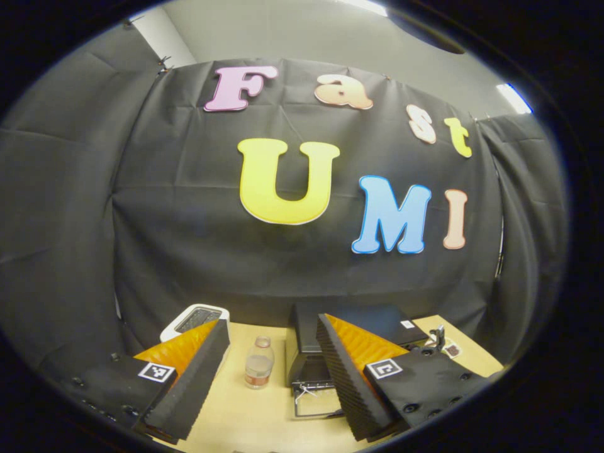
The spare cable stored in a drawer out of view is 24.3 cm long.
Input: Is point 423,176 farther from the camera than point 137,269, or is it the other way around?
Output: point 423,176
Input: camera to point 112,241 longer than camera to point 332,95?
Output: no
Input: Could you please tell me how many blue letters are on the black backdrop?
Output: One blue letter
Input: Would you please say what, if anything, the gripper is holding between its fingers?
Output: Nothing
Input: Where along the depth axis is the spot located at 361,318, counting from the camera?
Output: ~19.6 in
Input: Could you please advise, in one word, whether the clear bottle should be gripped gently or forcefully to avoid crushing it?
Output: Gently
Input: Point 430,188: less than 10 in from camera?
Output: no
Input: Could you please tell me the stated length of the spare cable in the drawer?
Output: 24.3 cm
